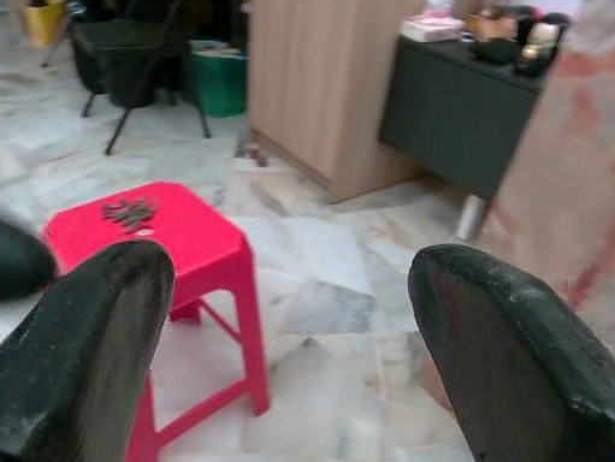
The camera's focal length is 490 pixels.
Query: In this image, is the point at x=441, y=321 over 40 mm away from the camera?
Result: Yes.
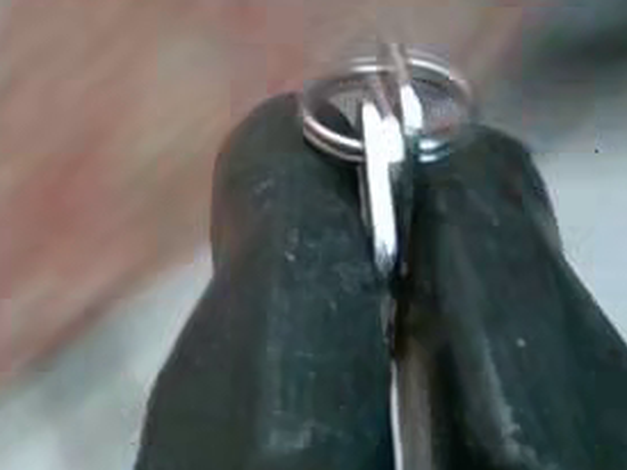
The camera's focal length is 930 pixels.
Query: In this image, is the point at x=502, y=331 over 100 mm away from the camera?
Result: No.
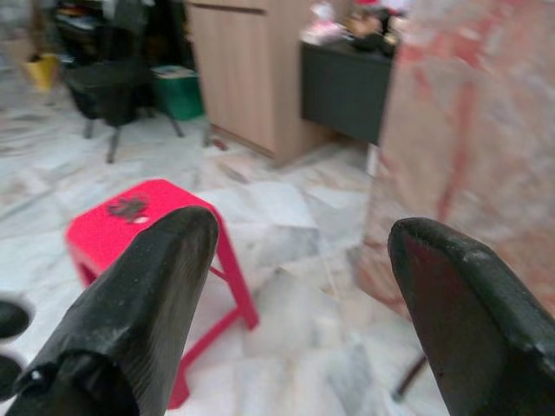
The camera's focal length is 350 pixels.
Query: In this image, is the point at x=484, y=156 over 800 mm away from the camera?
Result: No.
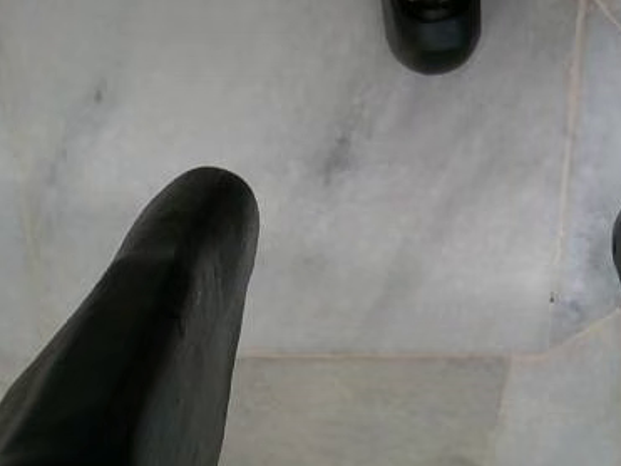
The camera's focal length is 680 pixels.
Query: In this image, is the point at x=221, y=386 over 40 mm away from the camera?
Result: Yes.
